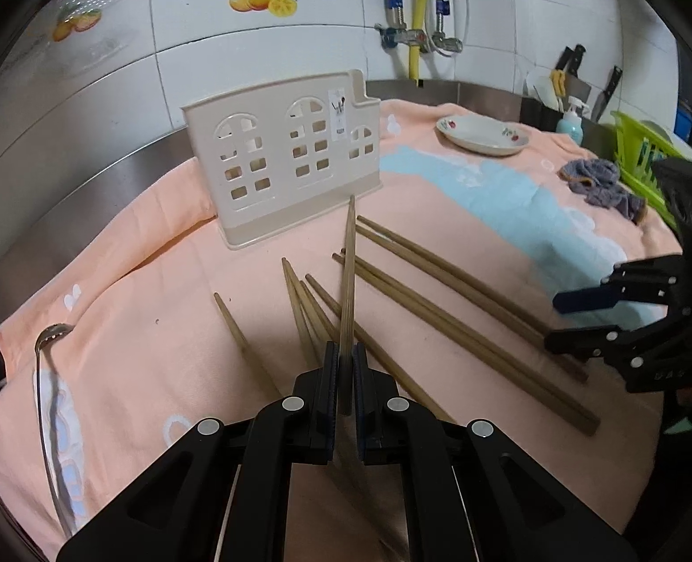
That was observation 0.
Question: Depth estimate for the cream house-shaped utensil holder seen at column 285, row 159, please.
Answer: 218 millimetres

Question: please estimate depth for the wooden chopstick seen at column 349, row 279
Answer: 191 millimetres

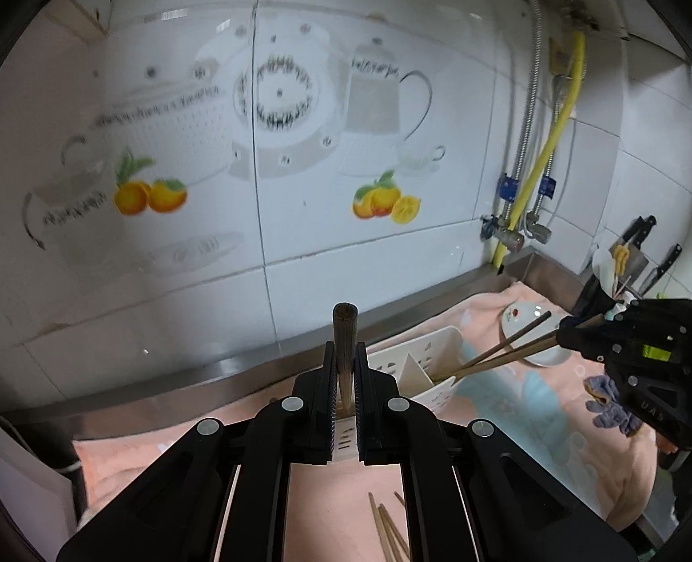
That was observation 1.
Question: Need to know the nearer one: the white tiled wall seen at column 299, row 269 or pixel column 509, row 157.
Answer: the white tiled wall seen at column 299, row 269

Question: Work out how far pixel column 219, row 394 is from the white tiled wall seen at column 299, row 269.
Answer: 180 millimetres

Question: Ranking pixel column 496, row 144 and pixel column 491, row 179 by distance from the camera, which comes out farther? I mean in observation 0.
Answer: pixel column 496, row 144

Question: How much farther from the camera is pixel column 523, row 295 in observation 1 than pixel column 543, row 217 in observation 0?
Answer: 282 millimetres

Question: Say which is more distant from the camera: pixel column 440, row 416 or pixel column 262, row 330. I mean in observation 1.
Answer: pixel column 440, row 416

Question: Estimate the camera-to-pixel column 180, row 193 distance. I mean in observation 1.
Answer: 185 millimetres

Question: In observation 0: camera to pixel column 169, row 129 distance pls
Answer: 235 millimetres

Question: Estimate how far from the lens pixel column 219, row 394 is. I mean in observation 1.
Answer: 283 millimetres

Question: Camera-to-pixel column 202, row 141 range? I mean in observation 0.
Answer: 170 millimetres

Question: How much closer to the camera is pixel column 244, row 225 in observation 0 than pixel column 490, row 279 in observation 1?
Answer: 259 millimetres

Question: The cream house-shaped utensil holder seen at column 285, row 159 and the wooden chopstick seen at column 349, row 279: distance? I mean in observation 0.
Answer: 121 millimetres

